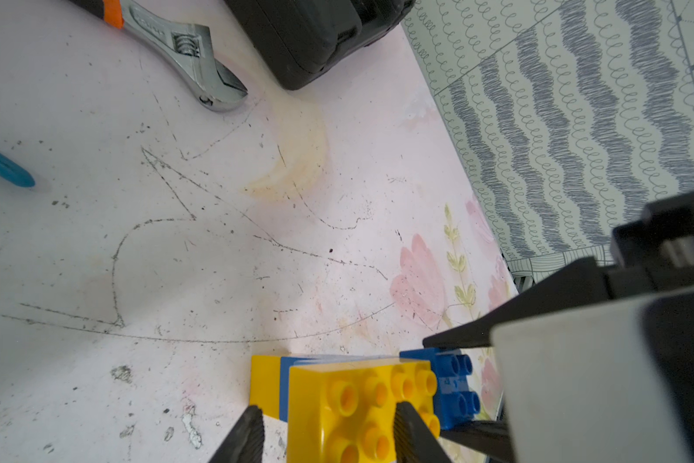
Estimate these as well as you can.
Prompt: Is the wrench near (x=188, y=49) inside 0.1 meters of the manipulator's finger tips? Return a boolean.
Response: False

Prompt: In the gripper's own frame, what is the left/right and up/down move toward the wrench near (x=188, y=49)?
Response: Left 0.098 meters, up 0.115 meters

